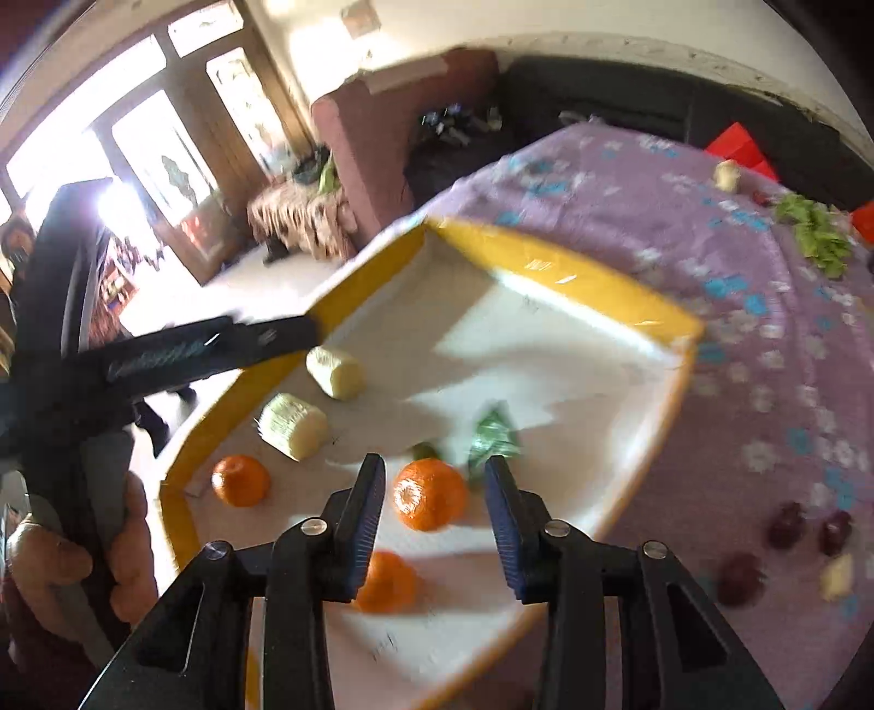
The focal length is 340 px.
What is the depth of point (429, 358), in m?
0.229
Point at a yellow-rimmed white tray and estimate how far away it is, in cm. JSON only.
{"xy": [456, 319], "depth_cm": 24.2}
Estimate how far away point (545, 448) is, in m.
0.174
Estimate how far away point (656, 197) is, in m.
0.276
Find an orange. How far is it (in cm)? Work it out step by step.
Location: (429, 496)
Opposite edges: (396, 510), (462, 477)
Size in pixels = √((462 − 396)² + (510 − 477)²) = 74 px
True size ≈ 3.4 cm
Distance from the camera = focal length × true size ÷ size in pixels = 340 × 3.4 ÷ 74 = 15.6 cm
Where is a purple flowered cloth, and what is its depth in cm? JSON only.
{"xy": [590, 198], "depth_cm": 29.6}
